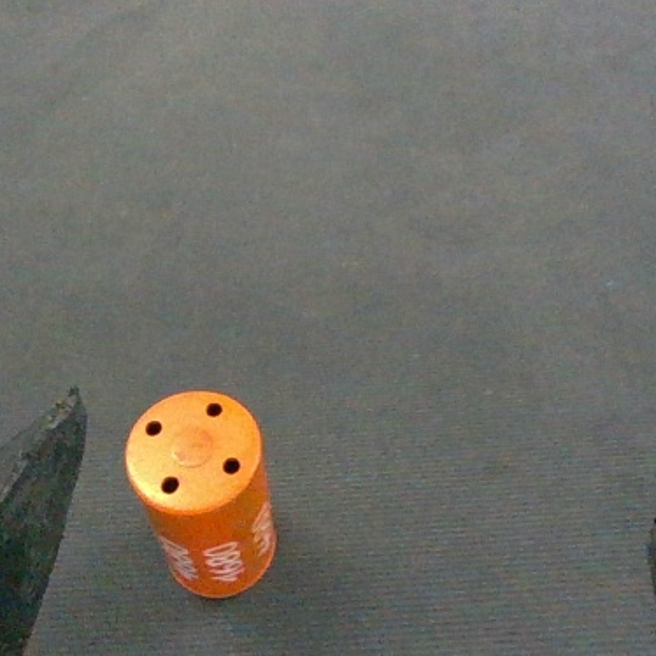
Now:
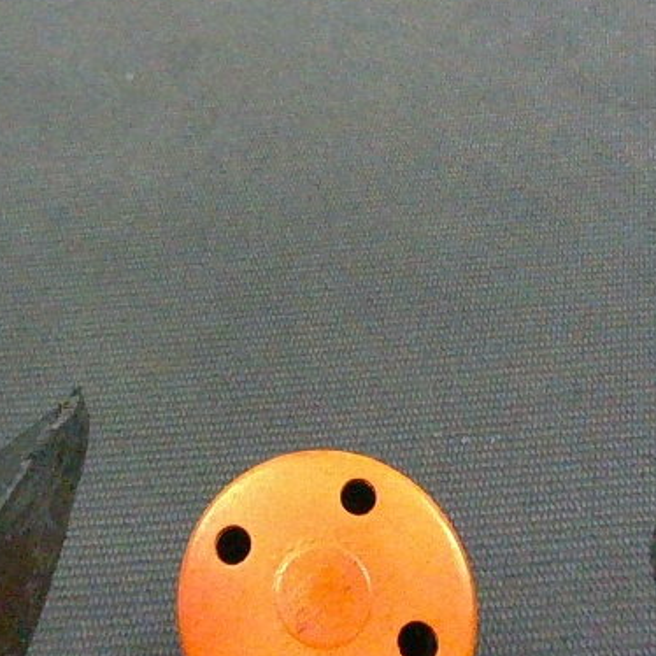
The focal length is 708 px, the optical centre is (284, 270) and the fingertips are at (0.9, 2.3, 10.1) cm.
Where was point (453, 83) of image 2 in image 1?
[336, 223]
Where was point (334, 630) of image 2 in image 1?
[196, 459]
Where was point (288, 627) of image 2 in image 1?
[175, 459]
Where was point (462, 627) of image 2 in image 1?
[252, 461]
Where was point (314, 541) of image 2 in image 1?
[192, 425]
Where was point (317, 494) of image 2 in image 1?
[195, 409]
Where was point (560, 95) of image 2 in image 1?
[403, 233]
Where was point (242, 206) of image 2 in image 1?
[189, 298]
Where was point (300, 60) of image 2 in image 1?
[239, 205]
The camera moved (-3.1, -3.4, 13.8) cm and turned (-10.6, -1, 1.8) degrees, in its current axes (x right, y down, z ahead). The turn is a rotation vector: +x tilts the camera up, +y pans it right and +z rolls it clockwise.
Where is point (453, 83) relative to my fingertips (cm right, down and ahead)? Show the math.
Match in image 1: (336, 223)
Lens distortion: small
Without the rotation = (336, 223) rotated by (10.6, 1, -1.8) degrees = (347, 86)
Disparity in x = 347 − 453 = -106 px
Pixels from centre = 347 − 284 = 63 px
Depth = (focal length × move right − pixels from centre × move ahead) ÷ disparity = (708 × (-3.1) − 63 × 13.8) ÷ (-106) = (-2194.8 − 869.4) ÷ (-106) = -3064.2 ÷ (-106) = 28.9 cm
Right of the camera = (x − centre x) × depth ÷ focal length = (453 − 284) × 28.9 ÷ 708 = 6.9 cm
Down from the camera = (y − centre y) × depth ÷ focal length = (83 − 270) × 28.9 ÷ 708 = -7.6 cm
From the fingertips = (right, down, depth) − fingertips = (6.9, -7.6, 28.9) − (0.9, 2.3, 10.1) = (6.0, -9.9, 18.8) cm
If I closed now, would that point be between the fingertips? no
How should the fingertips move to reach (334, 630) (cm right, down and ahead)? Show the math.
Match in image 1: (196, 459)
Lens distortion: small
Without the rotation = (196, 459) rotated by (10.6, 1, -1.8) degrees = (215, 326)
Disparity in y = 326 − 630 = -304 px
Pixels from centre = 326 − 270 = 56 px
Depth = (focal length × move down − pixels from centre × move ahead) ÷ disparity = (708 × (-3.4) − 56 × 13.8) ÷ (-304) = (-2407.2 − 772.8) ÷ (-304) = -3180 ÷ (-304) = 10.5 cm
Right of the camera = (x − centre x) × depth ÷ focal length = (334 − 284) × 10.5 ÷ 708 = 0.7 cm
Down from the camera = (y − centre y) × depth ÷ focal length = (630 − 270) × 10.5 ÷ 708 = 5.3 cm
From the fingertips = (right, down, depth) − fingertips = (0.7, 5.3, 10.5) − (0.9, 2.3, 10.1) = (-0.2, 3.0, 0.4) cm
If I closed now, would that point be between the fingertips? no
